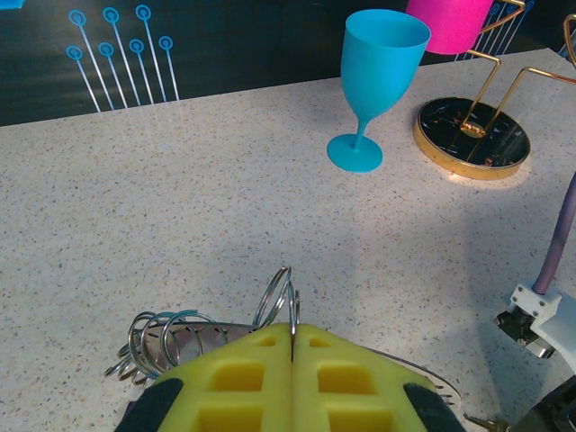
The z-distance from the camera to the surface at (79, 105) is 48.2 centimeters.
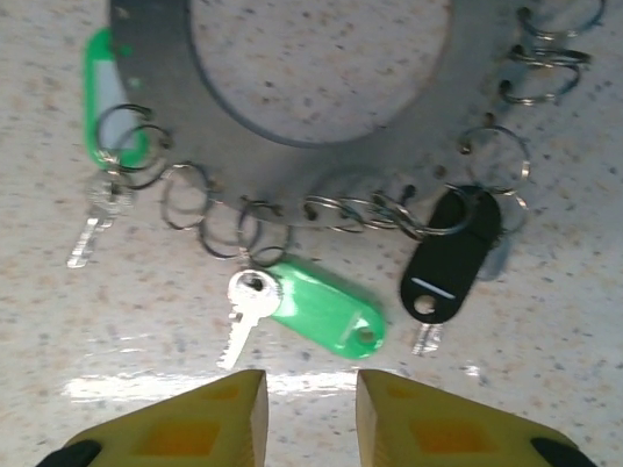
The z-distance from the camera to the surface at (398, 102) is 15.1 centimeters.
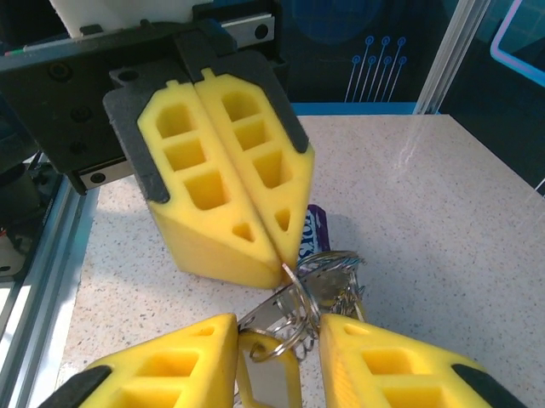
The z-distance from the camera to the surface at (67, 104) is 10.6 centimeters.
